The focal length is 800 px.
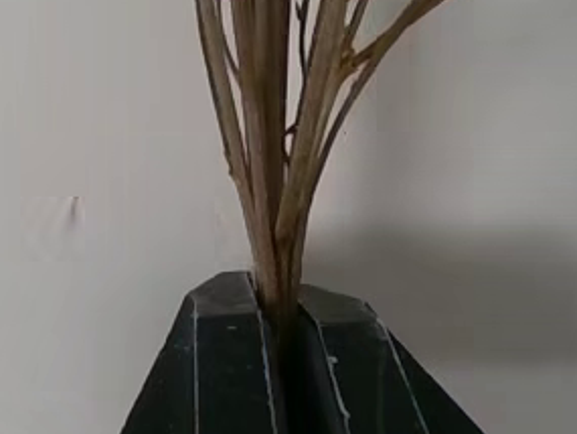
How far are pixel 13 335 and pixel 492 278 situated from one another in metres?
0.08

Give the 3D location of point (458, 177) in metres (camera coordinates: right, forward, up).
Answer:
(0.026, 0.128, 0.006)

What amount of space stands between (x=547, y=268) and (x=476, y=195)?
0.02 meters

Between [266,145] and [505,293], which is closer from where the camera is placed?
[266,145]

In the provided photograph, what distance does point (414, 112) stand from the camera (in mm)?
126

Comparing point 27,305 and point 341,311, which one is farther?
point 27,305

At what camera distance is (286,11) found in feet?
0.29

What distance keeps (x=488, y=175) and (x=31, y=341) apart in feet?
0.26

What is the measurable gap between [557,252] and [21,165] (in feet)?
0.29

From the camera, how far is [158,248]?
0.13 metres

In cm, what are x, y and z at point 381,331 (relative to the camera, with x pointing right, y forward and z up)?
(0.9, 8.3, -1.2)

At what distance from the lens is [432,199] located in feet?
0.42

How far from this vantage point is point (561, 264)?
0.13 m

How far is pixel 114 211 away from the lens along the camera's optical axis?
0.13m

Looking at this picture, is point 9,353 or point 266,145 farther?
point 9,353

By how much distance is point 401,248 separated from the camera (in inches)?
5.01

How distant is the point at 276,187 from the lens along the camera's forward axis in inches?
3.44

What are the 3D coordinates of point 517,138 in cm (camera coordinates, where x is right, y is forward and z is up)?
(3.5, 12.9, 1.2)

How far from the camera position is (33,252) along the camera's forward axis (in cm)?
12.9

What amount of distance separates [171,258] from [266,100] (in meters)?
0.05
